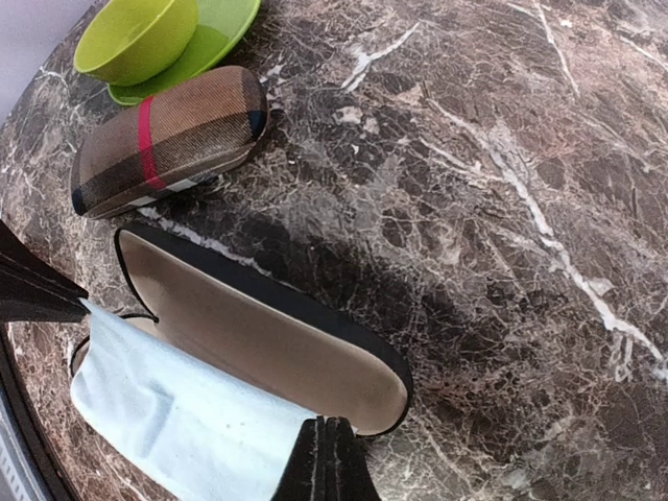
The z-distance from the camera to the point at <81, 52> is 21.4 cm.
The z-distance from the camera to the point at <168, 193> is 20.5 cm.
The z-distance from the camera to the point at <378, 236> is 16.8 cm.
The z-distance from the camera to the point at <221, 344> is 15.9 cm.
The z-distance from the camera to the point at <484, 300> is 14.7 cm.
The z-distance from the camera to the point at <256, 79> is 17.8 cm.
